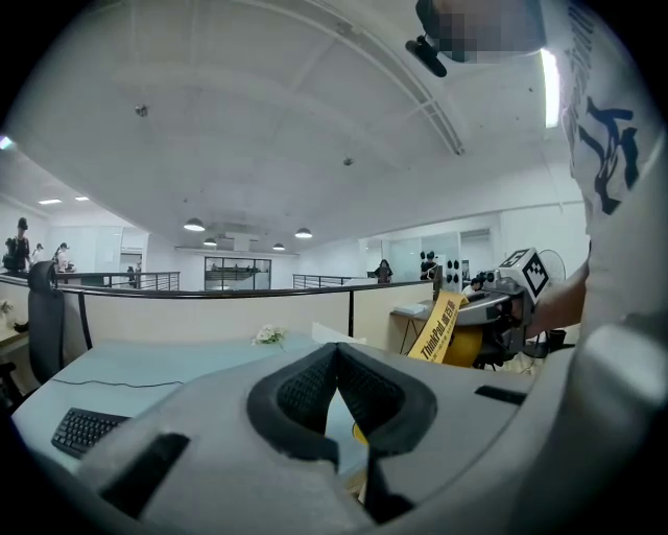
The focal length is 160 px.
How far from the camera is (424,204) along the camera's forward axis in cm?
297.8

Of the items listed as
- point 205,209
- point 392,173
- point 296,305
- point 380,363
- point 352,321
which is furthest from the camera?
point 205,209

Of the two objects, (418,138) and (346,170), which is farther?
(346,170)

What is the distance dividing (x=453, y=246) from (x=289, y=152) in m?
5.03

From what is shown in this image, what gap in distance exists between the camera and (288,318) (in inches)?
37.95

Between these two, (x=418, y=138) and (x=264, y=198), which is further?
(x=264, y=198)

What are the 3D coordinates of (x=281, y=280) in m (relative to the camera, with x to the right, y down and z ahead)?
(-1.966, 0.561, 5.751)

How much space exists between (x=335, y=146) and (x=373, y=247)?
3.60 metres

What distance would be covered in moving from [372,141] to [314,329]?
3412 mm

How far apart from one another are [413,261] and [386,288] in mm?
3921

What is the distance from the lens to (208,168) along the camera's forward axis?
2.80m

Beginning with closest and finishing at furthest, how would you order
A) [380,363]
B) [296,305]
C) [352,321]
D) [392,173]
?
[380,363] < [296,305] < [352,321] < [392,173]

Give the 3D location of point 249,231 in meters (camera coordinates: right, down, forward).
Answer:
(-3.334, -1.377, 5.781)

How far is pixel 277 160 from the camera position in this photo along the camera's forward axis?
304.3cm

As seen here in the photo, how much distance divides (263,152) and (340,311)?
139.17 inches

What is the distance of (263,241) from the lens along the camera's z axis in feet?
19.72

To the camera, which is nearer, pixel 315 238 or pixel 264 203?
pixel 264 203

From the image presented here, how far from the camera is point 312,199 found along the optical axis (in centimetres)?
476.7

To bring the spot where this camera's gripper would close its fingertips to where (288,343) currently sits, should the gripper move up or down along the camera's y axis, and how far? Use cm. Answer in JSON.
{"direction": "down", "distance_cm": 37.5}

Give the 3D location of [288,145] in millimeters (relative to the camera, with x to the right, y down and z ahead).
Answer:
(-906, -2442, 2667)

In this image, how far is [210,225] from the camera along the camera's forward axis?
16.768 ft

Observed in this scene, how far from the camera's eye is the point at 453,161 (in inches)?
94.36

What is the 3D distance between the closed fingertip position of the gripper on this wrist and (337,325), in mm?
1157

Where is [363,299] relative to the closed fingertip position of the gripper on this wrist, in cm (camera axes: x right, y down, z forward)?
(26.3, 24.6, 124.9)

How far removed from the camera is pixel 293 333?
0.94 metres

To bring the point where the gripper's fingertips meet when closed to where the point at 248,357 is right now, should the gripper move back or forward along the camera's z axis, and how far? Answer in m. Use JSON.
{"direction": "forward", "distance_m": 0.490}

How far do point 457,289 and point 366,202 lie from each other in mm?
3704
